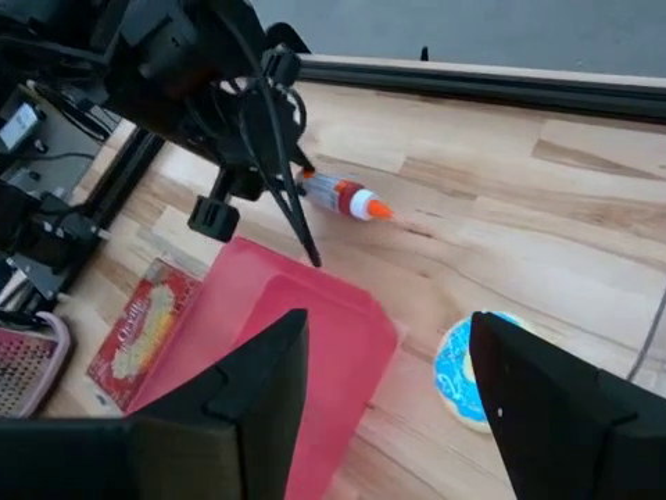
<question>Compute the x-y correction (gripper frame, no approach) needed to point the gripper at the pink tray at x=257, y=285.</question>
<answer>4.3 inches to the left, 5.5 inches down.</answer>
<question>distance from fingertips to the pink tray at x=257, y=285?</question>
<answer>14.8 inches.</answer>
